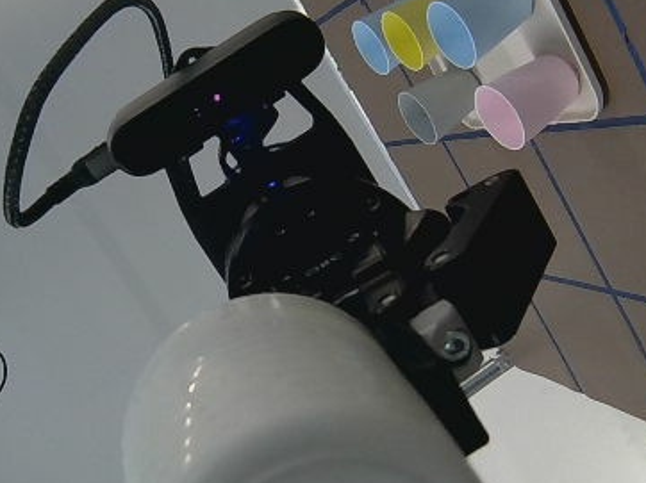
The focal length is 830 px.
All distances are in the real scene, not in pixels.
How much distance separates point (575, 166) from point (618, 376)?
389 mm

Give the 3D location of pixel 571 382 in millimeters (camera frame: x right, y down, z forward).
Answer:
(400, 228, 1377)

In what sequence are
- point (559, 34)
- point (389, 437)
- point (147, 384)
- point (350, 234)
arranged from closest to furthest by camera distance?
point (389, 437), point (147, 384), point (350, 234), point (559, 34)

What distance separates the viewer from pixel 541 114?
862 mm

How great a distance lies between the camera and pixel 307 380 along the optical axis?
180 mm

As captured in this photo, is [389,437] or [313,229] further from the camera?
[313,229]

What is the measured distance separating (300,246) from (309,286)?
0.051 ft

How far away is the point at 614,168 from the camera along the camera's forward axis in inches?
36.34

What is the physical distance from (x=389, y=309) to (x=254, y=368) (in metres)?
0.055

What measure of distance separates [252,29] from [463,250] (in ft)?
0.386

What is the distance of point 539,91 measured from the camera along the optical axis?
860mm

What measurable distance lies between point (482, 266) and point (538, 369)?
130.6 centimetres

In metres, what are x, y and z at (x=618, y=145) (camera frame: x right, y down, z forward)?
(0.304, -0.099, 0.892)

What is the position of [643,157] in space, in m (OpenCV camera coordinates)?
(0.320, -0.084, 0.869)

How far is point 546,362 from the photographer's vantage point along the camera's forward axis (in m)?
1.430

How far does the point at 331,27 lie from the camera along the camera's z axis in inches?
53.93

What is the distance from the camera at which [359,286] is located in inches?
10.01

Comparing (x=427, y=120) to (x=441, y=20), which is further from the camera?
(x=427, y=120)

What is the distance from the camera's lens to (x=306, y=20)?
29.3cm

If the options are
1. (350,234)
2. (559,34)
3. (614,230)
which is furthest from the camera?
(614,230)

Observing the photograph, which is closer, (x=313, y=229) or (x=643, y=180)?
(x=313, y=229)

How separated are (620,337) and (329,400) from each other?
105.7cm

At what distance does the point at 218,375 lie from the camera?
0.636 feet
